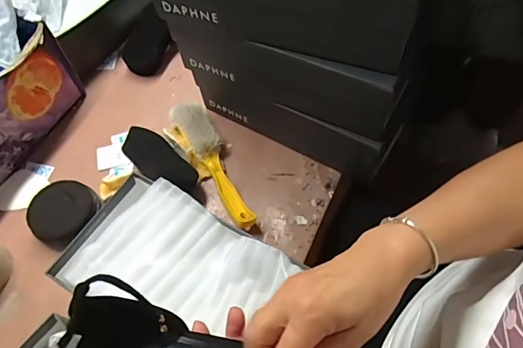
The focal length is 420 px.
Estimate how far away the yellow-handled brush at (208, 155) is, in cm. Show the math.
Edge pixels: (171, 110), (256, 225)
True span across the line of sight ≈ 20.7 cm
Span in pixels = √((256 − 171)² + (225 − 110)²) = 143 px
Distance = focal length × true span / span in pixels = 420 × 20.7 / 143 = 60.8 cm
